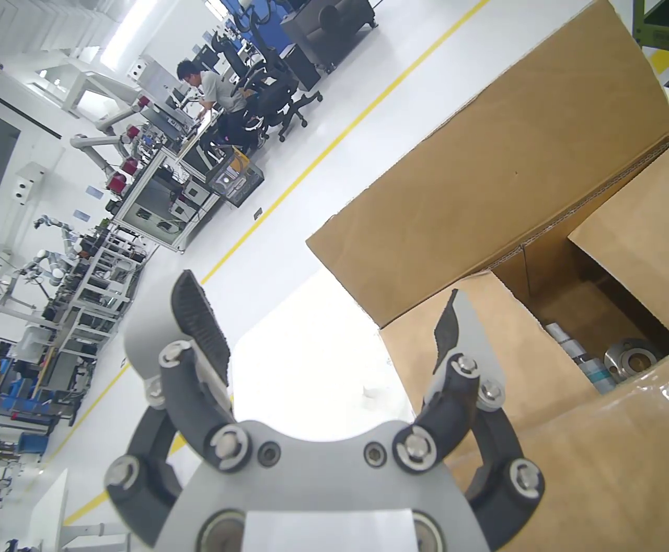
Prompt: Camera-to-spot at x=241, y=435 range?
Response: 0.2 feet.

Prompt: which one is more distant the spot at x=95, y=343 or the spot at x=91, y=394
Response: The spot at x=95, y=343.

Prompt: Is it the spot at x=86, y=349 or the spot at x=336, y=92 that's closer to the camera?
Response: The spot at x=336, y=92.

Prompt: Is the spot at x=389, y=428 set back farther from the camera than the spot at x=543, y=531?
Response: No.

Prompt: Please determine how far apart the spot at x=543, y=531 and the spot at x=95, y=343 are.
Response: 17.7 feet.

Prompt: In three-dimensional space, how far apart are the spot at x=86, y=349 and the spot at x=336, y=92?
Response: 16.8 feet.

